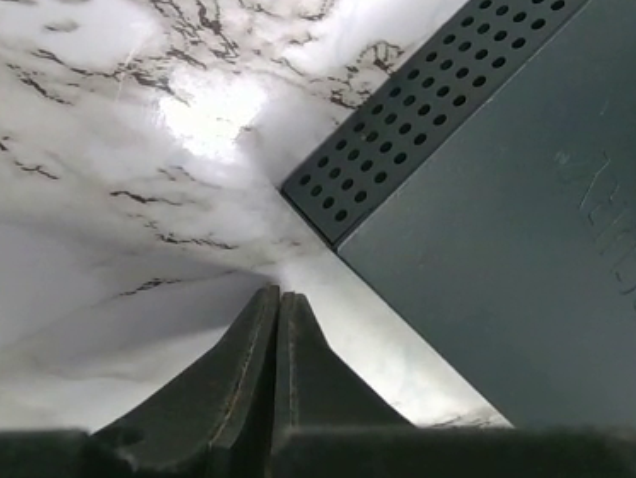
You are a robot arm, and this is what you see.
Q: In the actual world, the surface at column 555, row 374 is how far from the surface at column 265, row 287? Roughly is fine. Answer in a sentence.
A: From the surface at column 555, row 374 to the surface at column 265, row 287 it is 3 in.
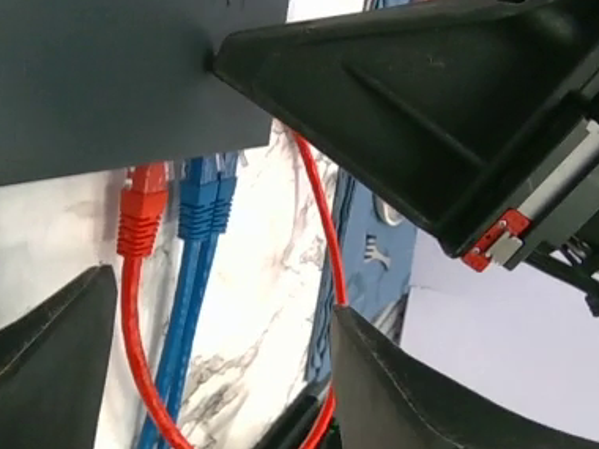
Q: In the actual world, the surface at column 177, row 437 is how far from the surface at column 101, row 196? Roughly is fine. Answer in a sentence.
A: From the surface at column 177, row 437 to the surface at column 101, row 196 it is 4 in.
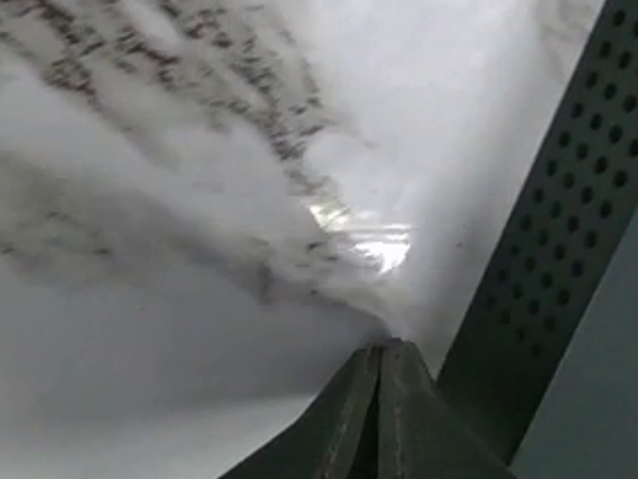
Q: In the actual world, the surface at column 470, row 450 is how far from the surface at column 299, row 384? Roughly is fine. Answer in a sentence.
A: From the surface at column 470, row 450 to the surface at column 299, row 384 it is 2 in.
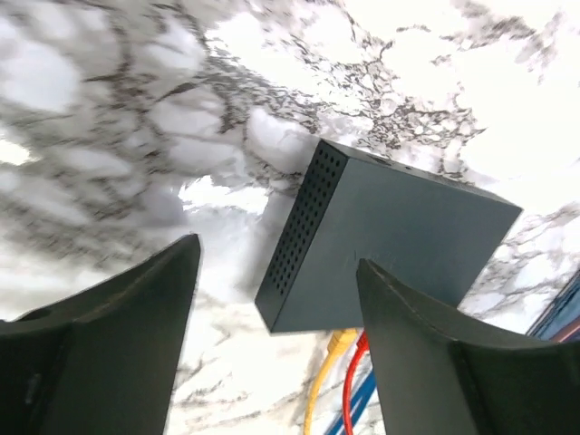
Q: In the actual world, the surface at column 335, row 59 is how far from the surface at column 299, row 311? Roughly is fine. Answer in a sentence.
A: From the surface at column 335, row 59 to the surface at column 299, row 311 it is 5 in.
